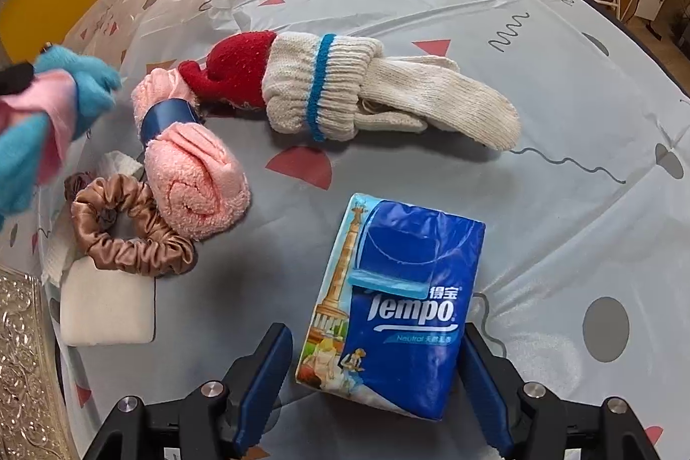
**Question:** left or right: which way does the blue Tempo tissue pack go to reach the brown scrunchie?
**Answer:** left

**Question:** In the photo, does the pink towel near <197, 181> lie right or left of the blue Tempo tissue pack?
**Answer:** left

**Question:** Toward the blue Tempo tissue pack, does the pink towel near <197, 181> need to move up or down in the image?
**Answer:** down

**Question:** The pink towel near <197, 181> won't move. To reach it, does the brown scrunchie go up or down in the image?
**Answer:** up

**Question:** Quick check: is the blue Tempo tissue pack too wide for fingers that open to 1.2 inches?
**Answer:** yes

